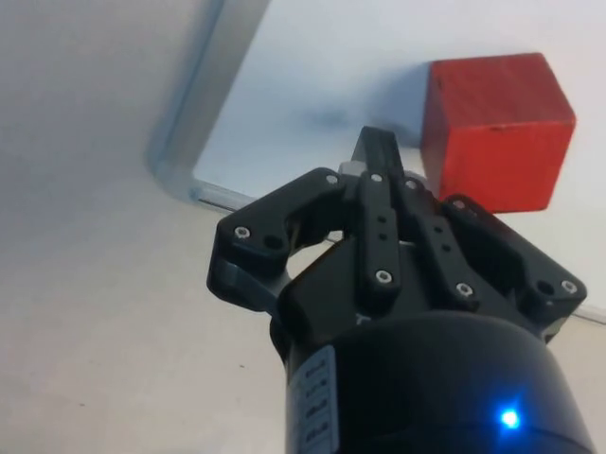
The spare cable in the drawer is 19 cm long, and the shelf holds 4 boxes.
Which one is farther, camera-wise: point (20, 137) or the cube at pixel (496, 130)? I'd go with point (20, 137).
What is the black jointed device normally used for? Gripping and picking up objects.
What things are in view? A black robot gripper, a red cube and a white surface with a raised edge are in view.
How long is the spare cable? 19 cm
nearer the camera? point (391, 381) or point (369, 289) Point (391, 381) is closer.
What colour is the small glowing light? The small glowing light is blue.
